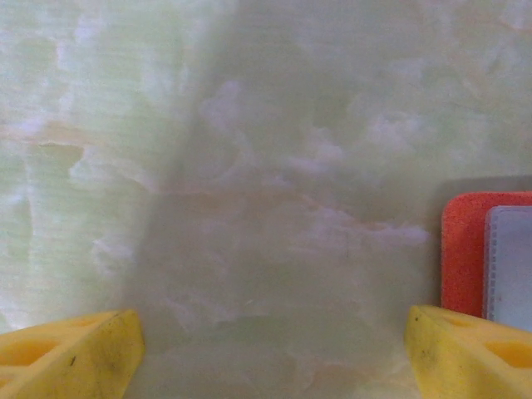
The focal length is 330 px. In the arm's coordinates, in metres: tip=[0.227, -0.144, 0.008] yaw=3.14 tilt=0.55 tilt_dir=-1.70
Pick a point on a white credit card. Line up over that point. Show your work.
White credit card: pixel (509, 224)
Where the gripper would land: (269, 301)
Offset right in the picture: about 0.062 m
Offset up in the picture: about 0.024 m
Picture right, in the arm's axes = (cos(yaw), sin(yaw)) = (cos(3.14), sin(3.14)) = (-1.000, 0.002)
Picture up, in the arm's axes = (-sin(yaw), cos(yaw)) = (-0.002, -1.000)
Move = offset right * picture right + offset up * picture up = 0.062 * (-1.000, 0.002) + 0.024 * (-0.002, -1.000) = (-0.062, -0.024) m
Target = tip + move = (0.227, -0.144) + (-0.062, -0.024) = (0.165, -0.168) m
Length of the move = sqrt((-0.062)^2 + (-0.024)^2) = 0.066 m
Lined up to begin with (within 0.02 m)? 0.066 >= 0.02, so no
